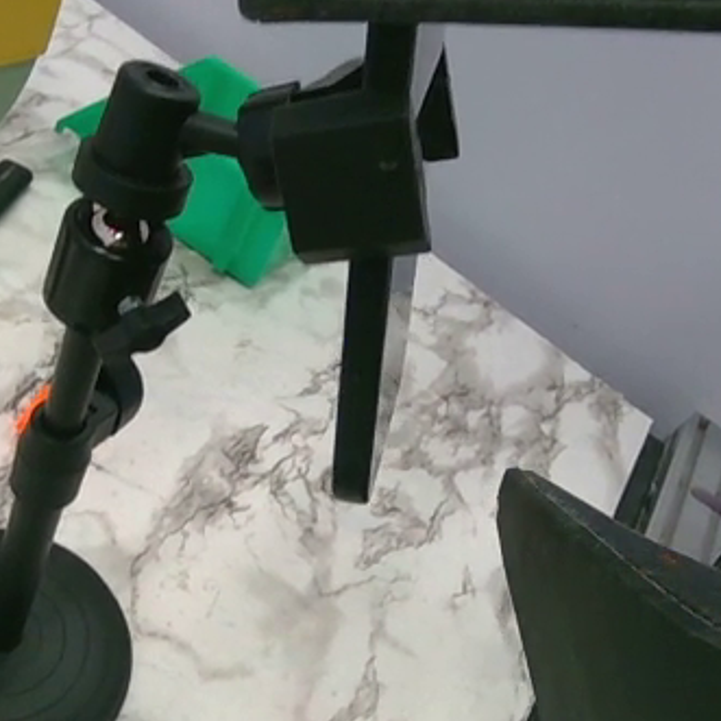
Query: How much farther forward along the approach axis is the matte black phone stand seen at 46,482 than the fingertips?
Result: 2.5 inches
